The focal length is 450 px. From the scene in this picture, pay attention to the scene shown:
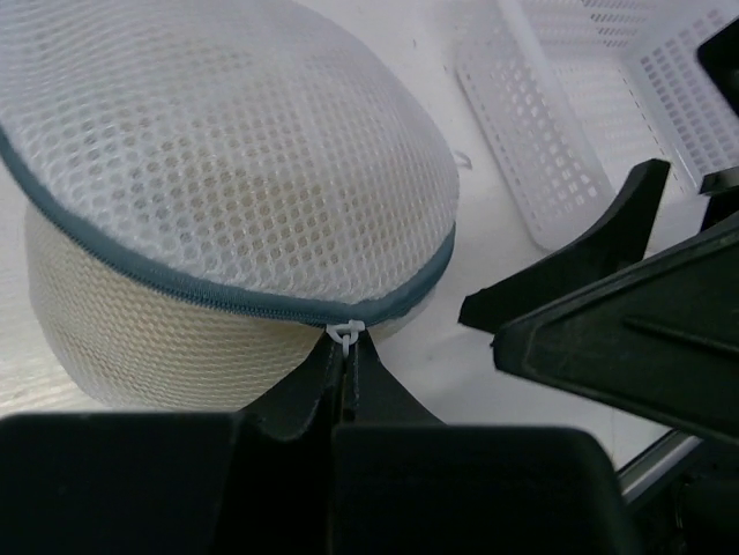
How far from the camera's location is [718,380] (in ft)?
0.377

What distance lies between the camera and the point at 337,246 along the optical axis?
125 millimetres

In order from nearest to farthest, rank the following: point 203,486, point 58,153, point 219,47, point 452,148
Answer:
point 203,486, point 58,153, point 219,47, point 452,148

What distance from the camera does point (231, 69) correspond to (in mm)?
125

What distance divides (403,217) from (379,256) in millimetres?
16

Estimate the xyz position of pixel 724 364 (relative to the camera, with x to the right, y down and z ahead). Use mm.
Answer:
(92, 22, 115)

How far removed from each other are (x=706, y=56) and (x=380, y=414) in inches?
8.37

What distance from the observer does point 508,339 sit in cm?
12.5

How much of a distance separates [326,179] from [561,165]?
24.7cm

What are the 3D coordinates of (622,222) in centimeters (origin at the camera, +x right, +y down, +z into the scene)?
(12.0, -2.7, 21.1)

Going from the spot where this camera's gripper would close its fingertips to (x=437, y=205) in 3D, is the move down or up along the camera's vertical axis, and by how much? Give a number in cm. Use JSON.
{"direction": "up", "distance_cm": 4.3}

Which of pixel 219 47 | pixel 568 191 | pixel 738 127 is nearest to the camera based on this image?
pixel 219 47

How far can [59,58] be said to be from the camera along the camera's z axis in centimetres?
11.6

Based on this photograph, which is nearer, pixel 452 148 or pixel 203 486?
pixel 203 486

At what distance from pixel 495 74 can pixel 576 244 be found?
0.201 metres

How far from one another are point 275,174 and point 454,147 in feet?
0.977

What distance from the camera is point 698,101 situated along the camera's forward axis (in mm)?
493

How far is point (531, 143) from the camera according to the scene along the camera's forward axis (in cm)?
33.8

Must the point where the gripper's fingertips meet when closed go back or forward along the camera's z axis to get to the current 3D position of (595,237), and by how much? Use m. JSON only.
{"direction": "forward", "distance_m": 0.063}

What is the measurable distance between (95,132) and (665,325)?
0.151m

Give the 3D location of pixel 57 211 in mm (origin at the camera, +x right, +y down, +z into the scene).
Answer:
(-71, -16, 102)

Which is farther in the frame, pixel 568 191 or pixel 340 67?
pixel 568 191

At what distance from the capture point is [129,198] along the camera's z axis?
105 mm

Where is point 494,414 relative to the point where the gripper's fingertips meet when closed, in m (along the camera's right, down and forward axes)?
(0.097, 0.078, 0.173)

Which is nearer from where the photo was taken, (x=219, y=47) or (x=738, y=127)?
(x=219, y=47)

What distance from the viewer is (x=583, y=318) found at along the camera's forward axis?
121mm

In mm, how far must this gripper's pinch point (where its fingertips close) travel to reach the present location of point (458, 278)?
211
